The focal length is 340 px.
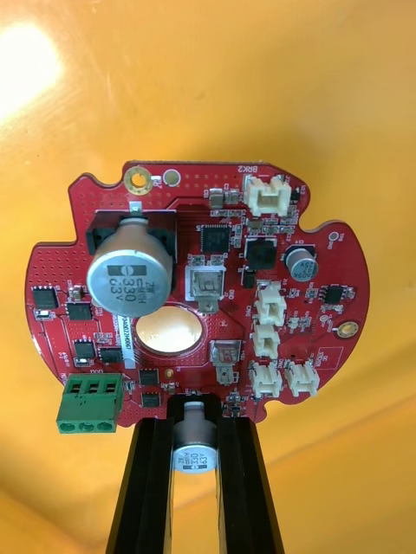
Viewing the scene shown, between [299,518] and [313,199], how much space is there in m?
0.17

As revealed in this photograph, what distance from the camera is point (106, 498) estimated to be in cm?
19.3

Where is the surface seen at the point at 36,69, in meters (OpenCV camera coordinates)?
(-0.048, -0.058, 0.098)

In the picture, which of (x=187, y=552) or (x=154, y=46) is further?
(x=187, y=552)

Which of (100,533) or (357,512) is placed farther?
(100,533)

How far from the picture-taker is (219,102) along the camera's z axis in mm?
110

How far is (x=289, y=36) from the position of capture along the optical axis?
105mm

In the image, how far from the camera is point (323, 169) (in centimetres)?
12.5

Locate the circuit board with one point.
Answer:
(200, 294)

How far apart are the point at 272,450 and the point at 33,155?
191mm

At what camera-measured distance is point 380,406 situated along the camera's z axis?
7.52 inches

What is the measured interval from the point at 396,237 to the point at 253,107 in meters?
0.08

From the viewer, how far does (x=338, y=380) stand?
6.95 inches

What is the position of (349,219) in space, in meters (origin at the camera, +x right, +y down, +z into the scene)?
(0.060, -0.020, 0.136)

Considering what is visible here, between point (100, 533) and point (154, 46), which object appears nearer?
point (154, 46)

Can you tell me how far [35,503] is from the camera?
0.611 feet

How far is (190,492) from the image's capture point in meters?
0.20

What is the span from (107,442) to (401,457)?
0.513 feet
